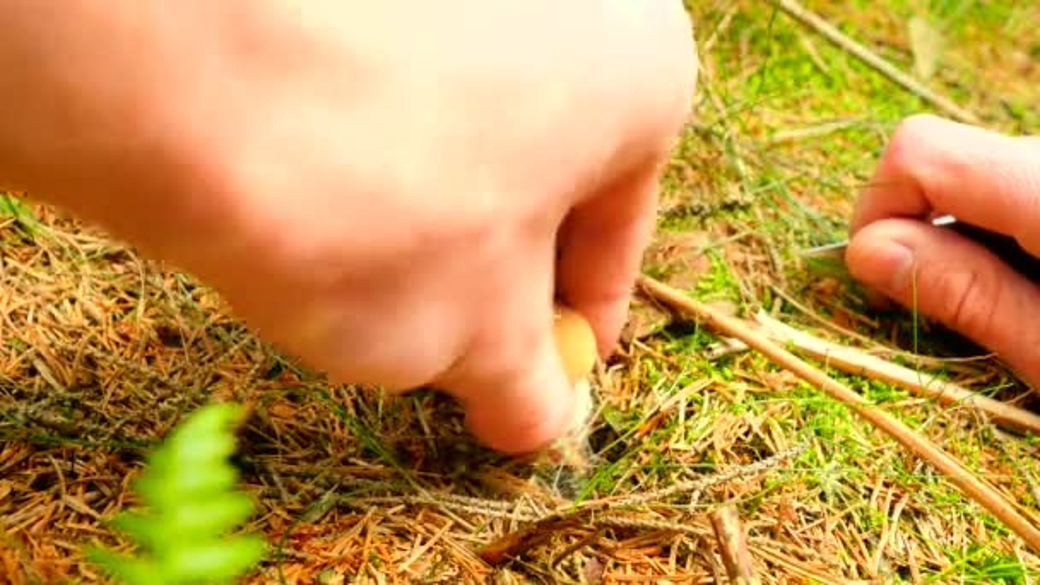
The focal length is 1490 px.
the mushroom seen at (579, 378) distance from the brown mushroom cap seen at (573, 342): 1.4 cm
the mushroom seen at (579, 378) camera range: 42.3 cm
